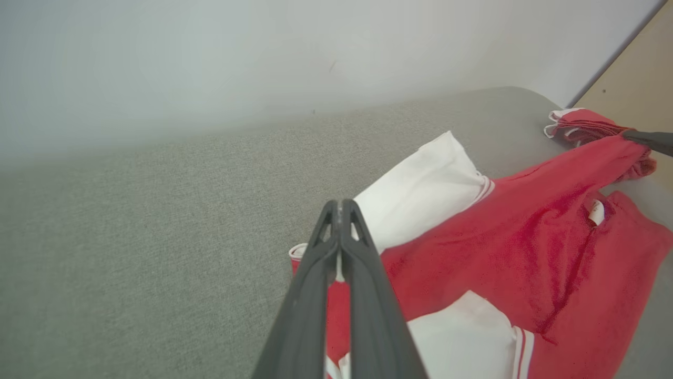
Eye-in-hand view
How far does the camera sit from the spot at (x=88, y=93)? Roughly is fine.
Somewhere near 32 cm.
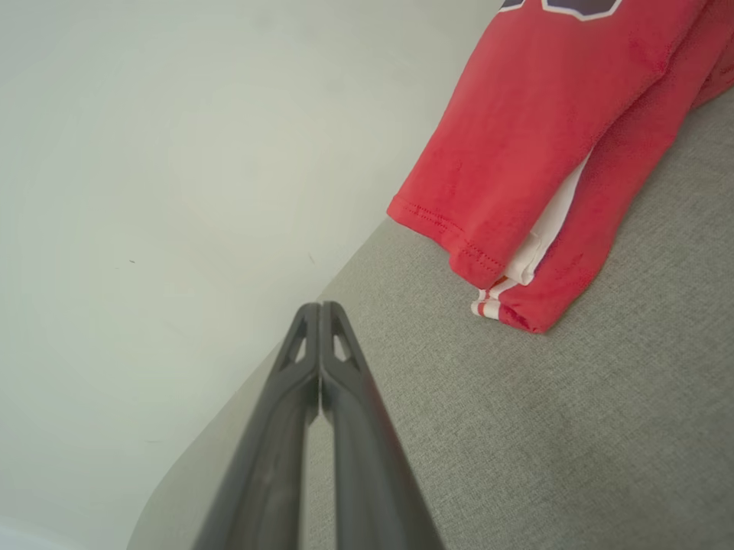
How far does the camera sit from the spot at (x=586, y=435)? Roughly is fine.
Somewhere near 16 cm.
